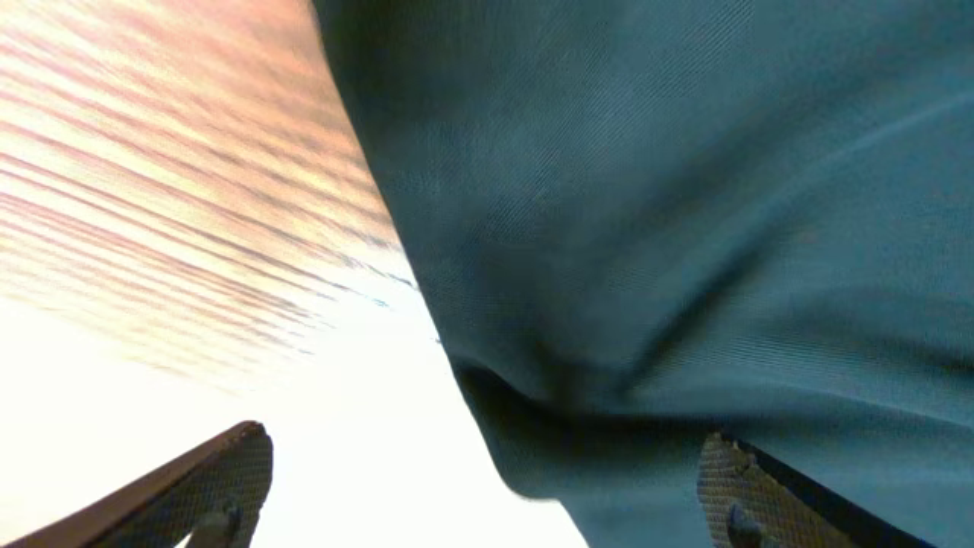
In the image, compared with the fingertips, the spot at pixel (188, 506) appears lower.
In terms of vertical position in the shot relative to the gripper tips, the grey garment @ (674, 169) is further up.
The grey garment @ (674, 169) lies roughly 8.0 centimeters from the fingertips.
